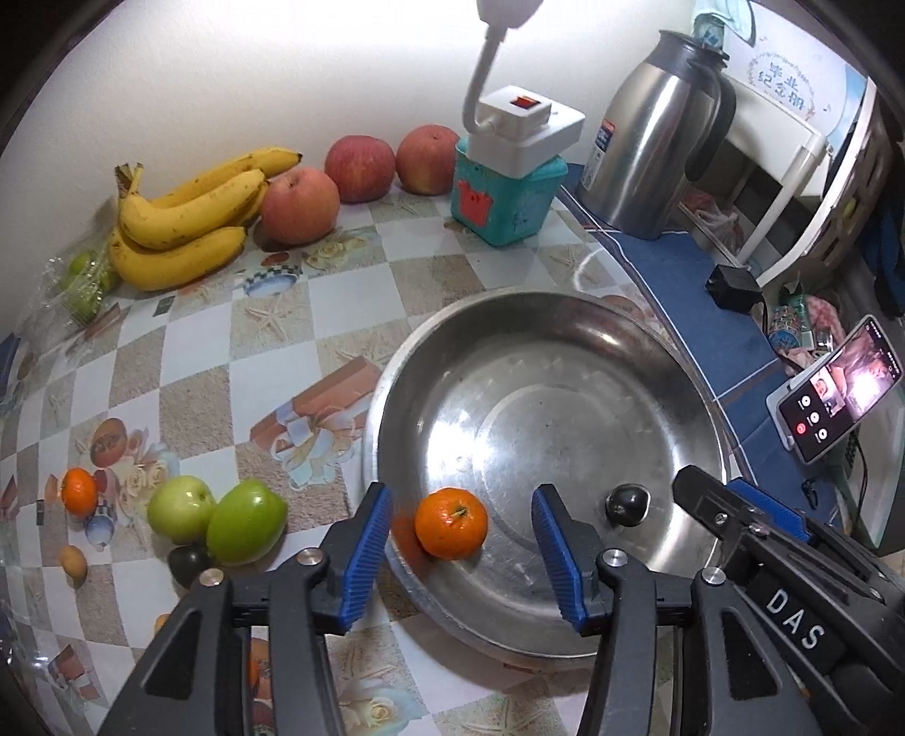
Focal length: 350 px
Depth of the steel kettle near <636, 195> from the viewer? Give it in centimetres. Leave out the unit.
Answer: 31.1
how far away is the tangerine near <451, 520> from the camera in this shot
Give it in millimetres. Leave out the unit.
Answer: 158
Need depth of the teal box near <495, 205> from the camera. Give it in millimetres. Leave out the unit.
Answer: 256
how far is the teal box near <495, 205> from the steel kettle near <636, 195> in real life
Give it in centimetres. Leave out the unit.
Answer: 19.6
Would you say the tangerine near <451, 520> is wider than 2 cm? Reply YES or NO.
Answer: YES
